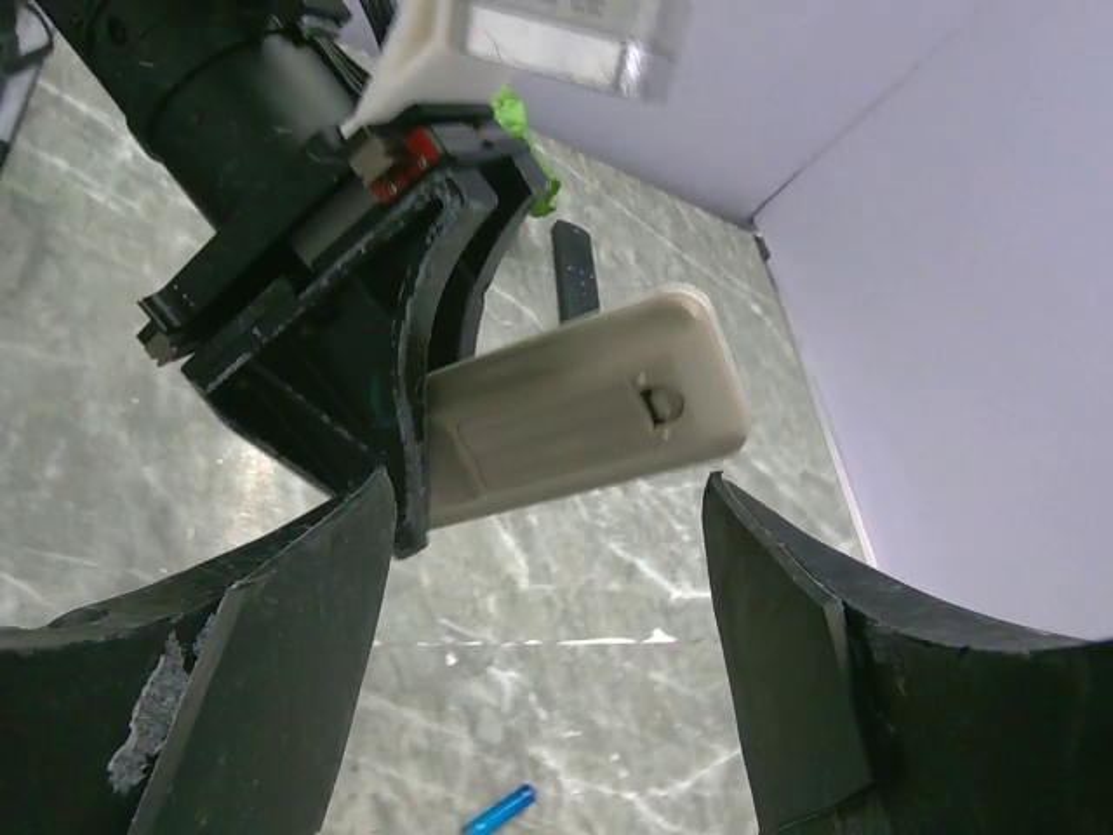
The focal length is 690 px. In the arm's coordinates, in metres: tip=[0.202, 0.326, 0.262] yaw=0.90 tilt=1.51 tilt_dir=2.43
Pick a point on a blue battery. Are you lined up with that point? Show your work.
Blue battery: pixel (524, 799)
Going straight down, the gripper lands at: (264, 712)
Gap right in the picture ≈ 0.140 m
Gap up in the picture ≈ -0.027 m
Picture right, in the arm's axes = (cos(yaw), sin(yaw)) = (cos(0.90), sin(0.90)) = (0.622, 0.783)
Picture up, in the arm's axes = (-sin(yaw), cos(yaw)) = (-0.783, 0.622)
Move = gap right · picture right + gap up · picture up = 0.140 · (0.622, 0.783) + (-0.027) · (-0.783, 0.622) = (0.108, 0.093) m
New position = tip + move = (0.202, 0.326) + (0.108, 0.093) = (0.310, 0.419) m
Length of the move = √(0.108² + 0.093²) = 0.143 m
Lined up (within 0.02 m)? 0.143 ≥ 0.02, so no
